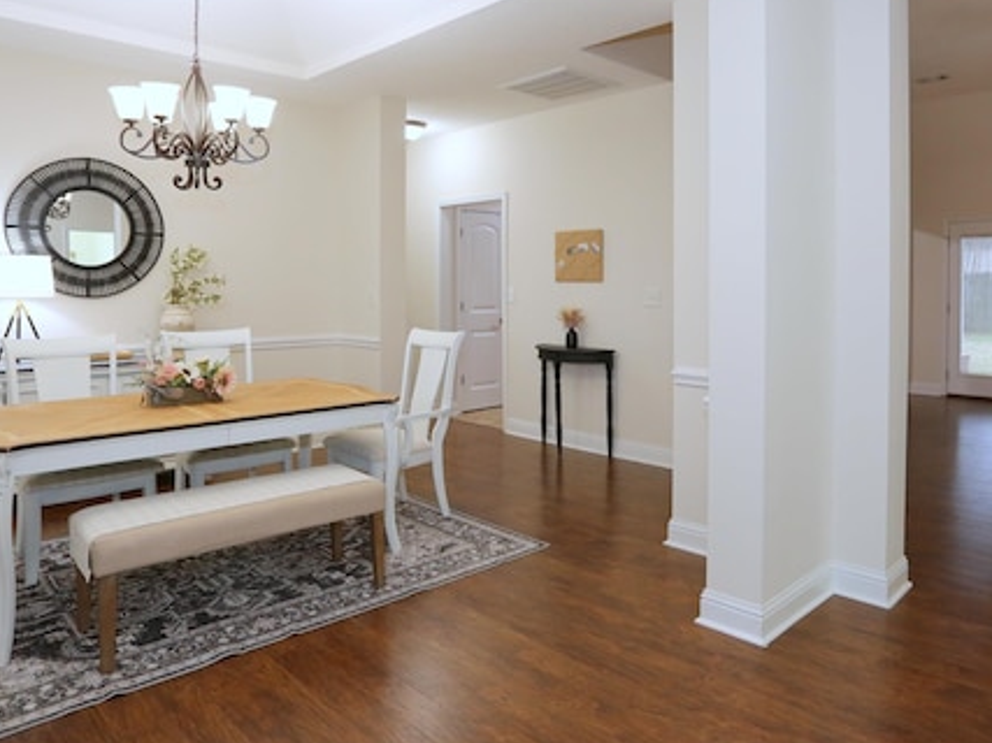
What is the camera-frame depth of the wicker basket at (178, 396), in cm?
314.8
